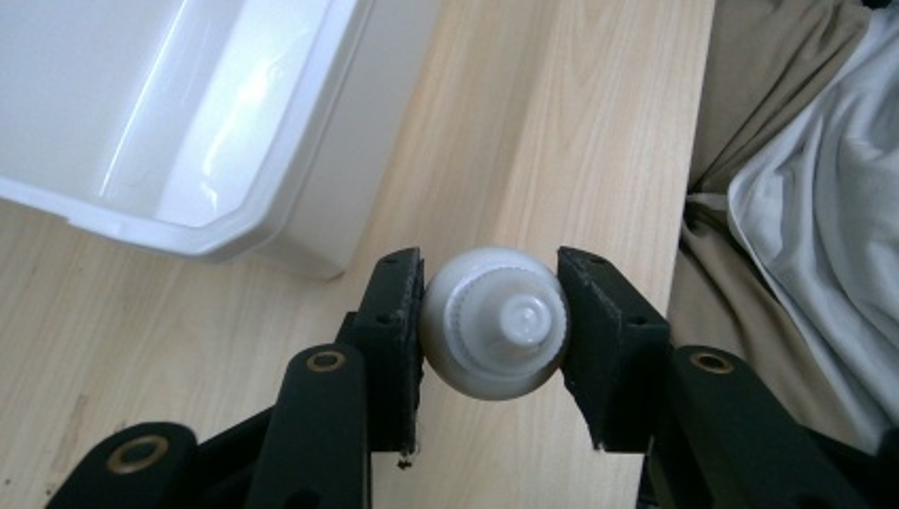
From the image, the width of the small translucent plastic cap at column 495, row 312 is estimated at 2.8 cm.
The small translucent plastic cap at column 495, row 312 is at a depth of 8.3 cm.
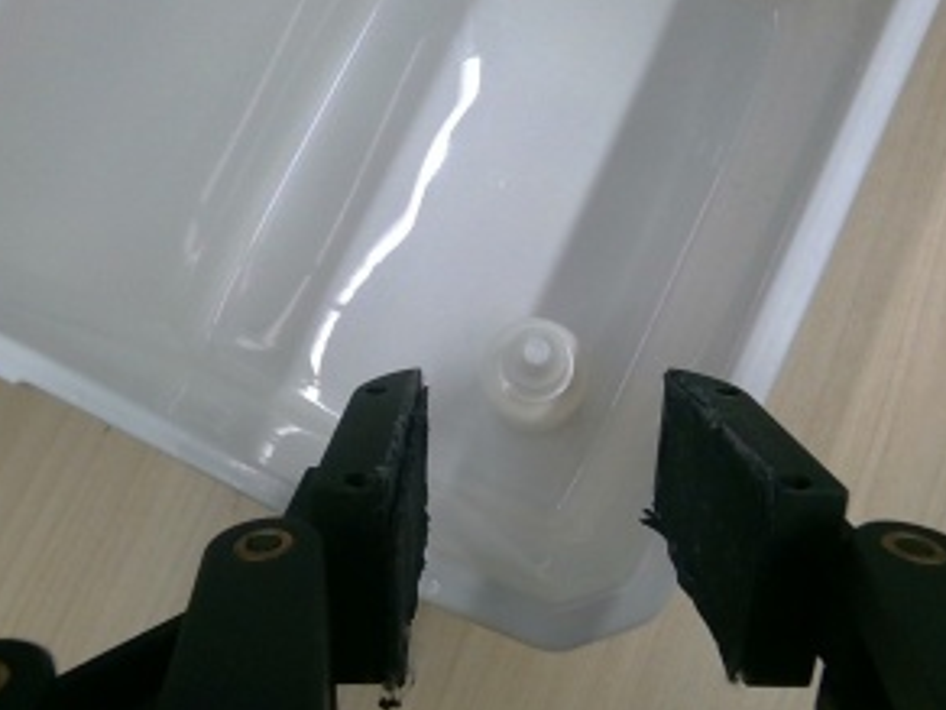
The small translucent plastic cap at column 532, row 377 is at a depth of 25.4 cm.
